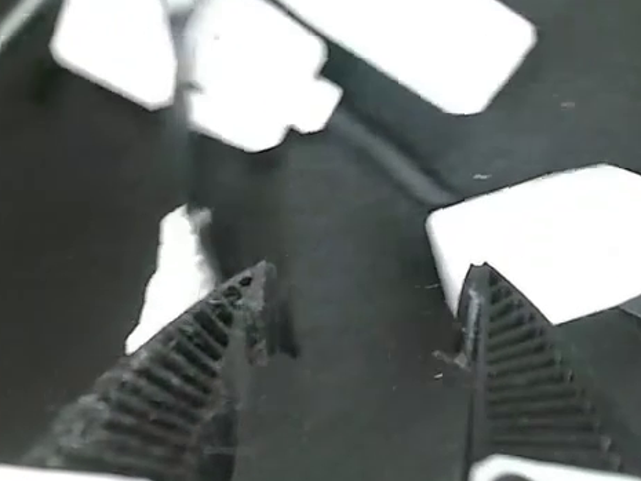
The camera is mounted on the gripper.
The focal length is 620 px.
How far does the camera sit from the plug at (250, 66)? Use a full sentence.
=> The plug at (250, 66) sits 131 millimetres from the camera.
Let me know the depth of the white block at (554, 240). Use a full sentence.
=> In camera coordinates, the white block at (554, 240) has a depth of 140 millimetres.
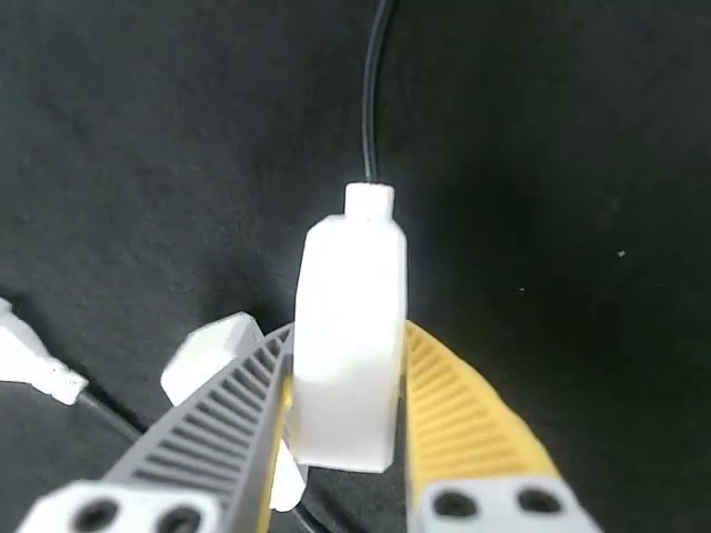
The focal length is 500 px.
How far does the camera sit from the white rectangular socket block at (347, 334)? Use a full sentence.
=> The white rectangular socket block at (347, 334) sits 99 millimetres from the camera.
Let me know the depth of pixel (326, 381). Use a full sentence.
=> In camera coordinates, pixel (326, 381) has a depth of 101 millimetres.
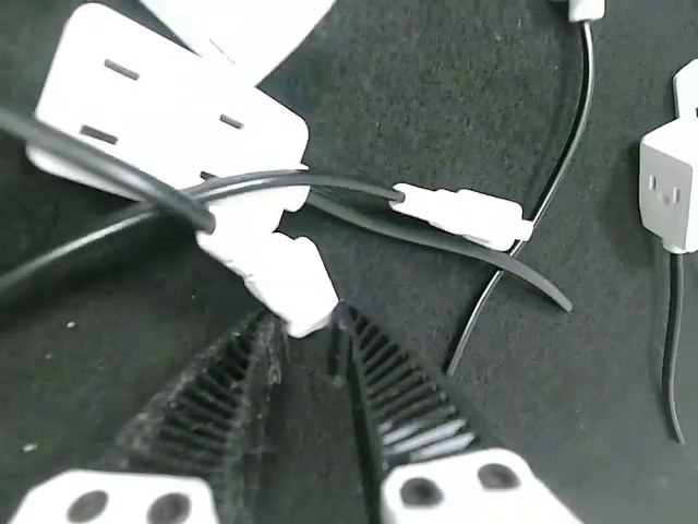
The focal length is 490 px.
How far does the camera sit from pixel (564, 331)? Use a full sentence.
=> Pixel (564, 331) sits 201 millimetres from the camera.
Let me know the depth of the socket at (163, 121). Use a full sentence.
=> In camera coordinates, the socket at (163, 121) has a depth of 93 millimetres.
